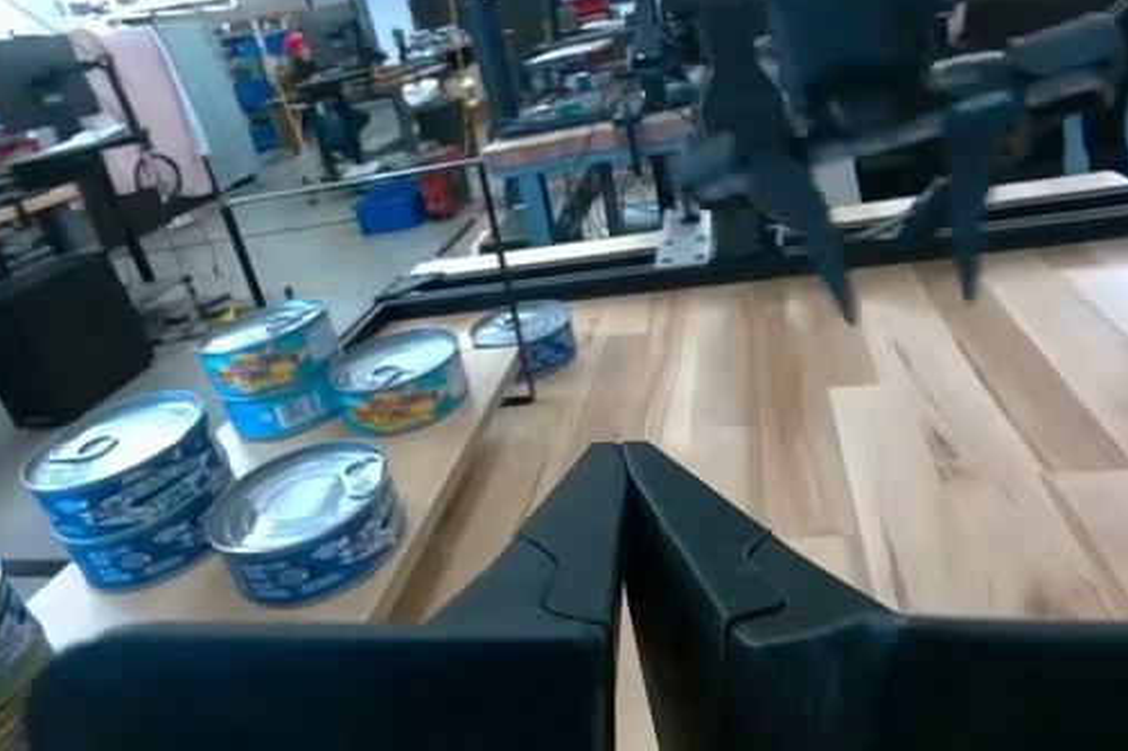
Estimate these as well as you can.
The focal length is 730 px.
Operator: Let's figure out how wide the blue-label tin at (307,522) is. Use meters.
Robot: About 0.075 meters.
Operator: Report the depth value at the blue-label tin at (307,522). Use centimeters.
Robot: About 31.7 centimeters.
